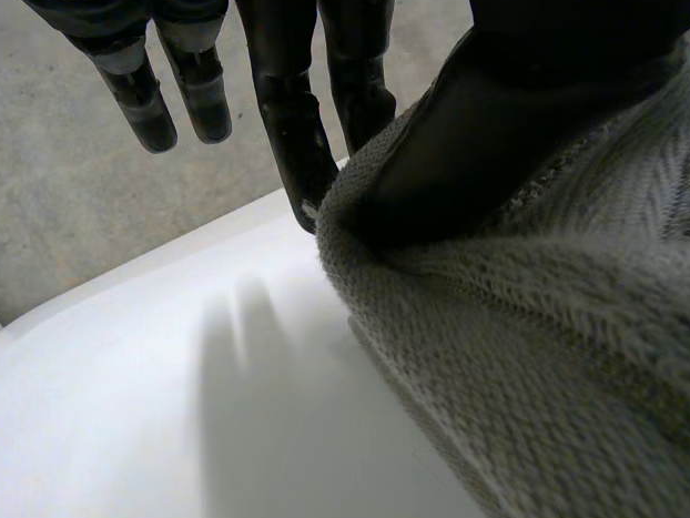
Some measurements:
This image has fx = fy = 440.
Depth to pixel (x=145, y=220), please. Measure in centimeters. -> 52.5 centimeters
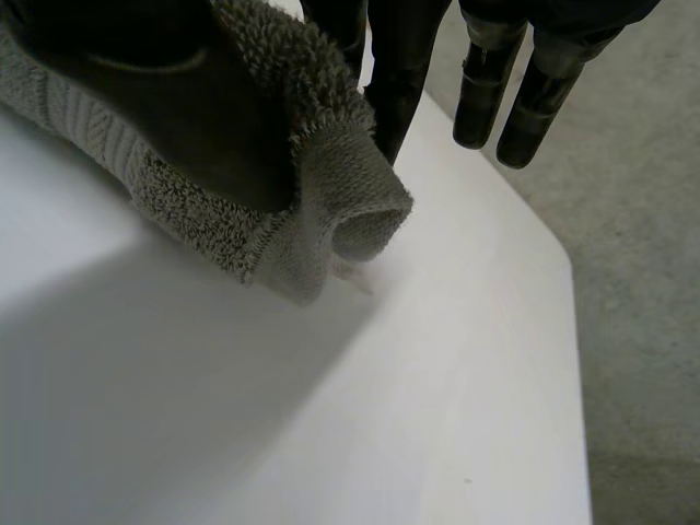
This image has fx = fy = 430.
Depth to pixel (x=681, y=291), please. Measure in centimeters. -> 59.8 centimeters
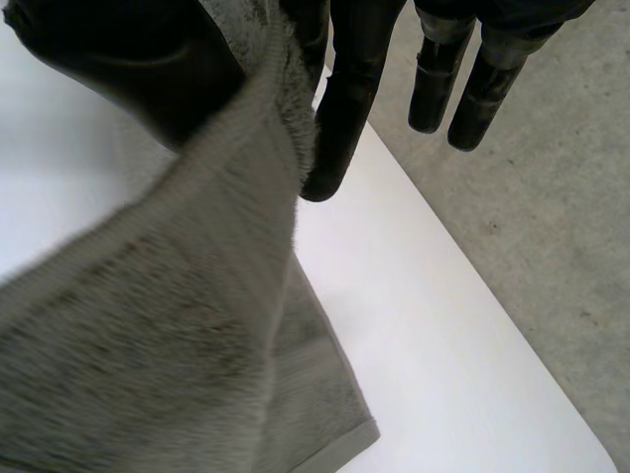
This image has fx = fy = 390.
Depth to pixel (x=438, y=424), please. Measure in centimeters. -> 43.9 centimeters
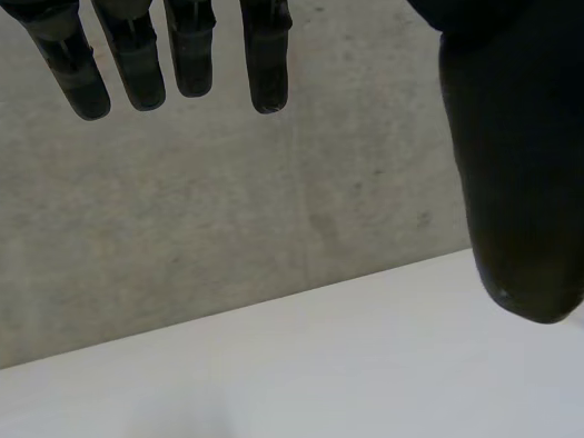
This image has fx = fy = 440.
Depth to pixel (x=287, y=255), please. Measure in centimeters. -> 70.5 centimeters
